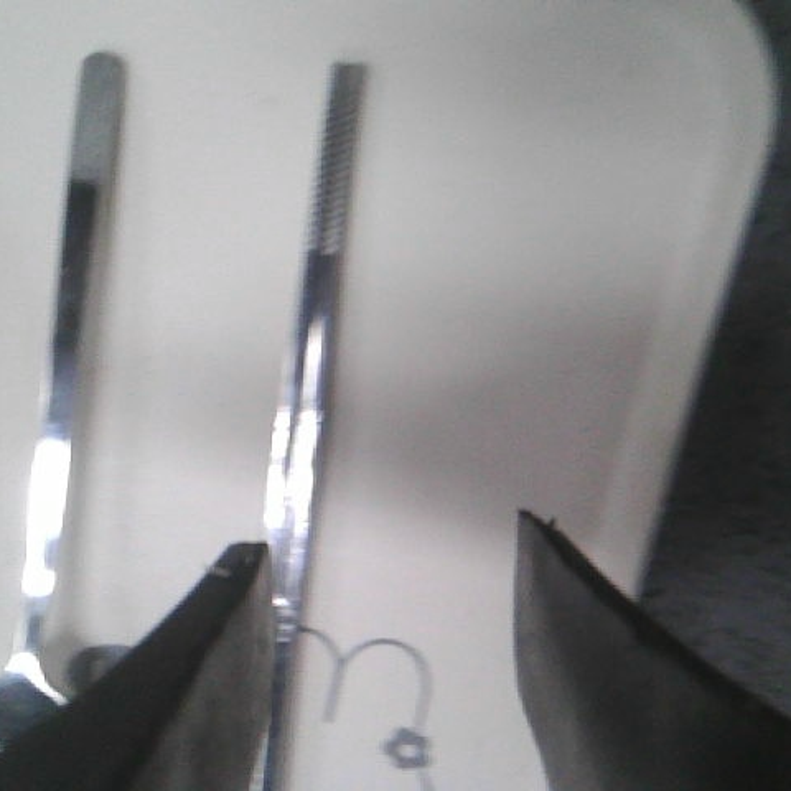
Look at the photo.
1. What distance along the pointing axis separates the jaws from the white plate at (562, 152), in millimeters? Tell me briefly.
Approximately 90mm.
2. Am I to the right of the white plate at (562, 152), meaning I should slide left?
no
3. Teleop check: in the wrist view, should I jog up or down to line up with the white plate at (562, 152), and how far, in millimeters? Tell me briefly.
Move 54mm up.
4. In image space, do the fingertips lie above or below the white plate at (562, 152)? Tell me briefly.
In the photo, the fingertips are below the white plate at (562, 152).
